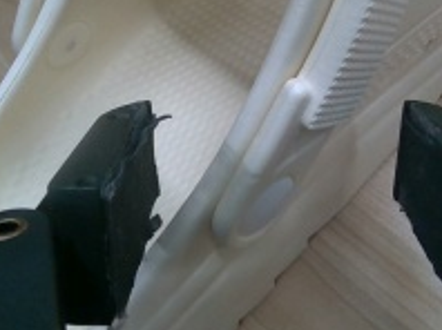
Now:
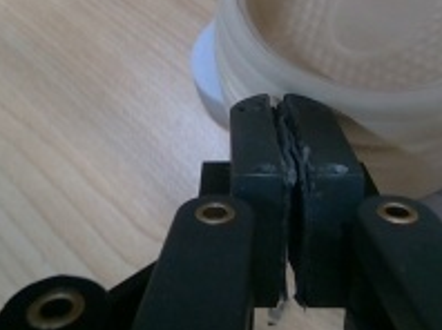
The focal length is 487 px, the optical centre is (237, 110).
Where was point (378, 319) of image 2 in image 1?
on the gripper
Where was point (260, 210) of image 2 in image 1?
on the gripper
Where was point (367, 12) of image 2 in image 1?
out of view
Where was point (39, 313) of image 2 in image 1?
on the gripper
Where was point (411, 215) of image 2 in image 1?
on the gripper
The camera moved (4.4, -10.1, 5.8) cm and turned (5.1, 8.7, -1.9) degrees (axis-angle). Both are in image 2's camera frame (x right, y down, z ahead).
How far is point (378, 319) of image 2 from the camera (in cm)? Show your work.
Match in image 1: it moves with the camera, so can't triangulate
Depth: about 7.0 cm
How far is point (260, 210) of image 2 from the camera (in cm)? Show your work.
Match in image 1: it moves with the camera, so can't triangulate
Depth: about 7.8 cm
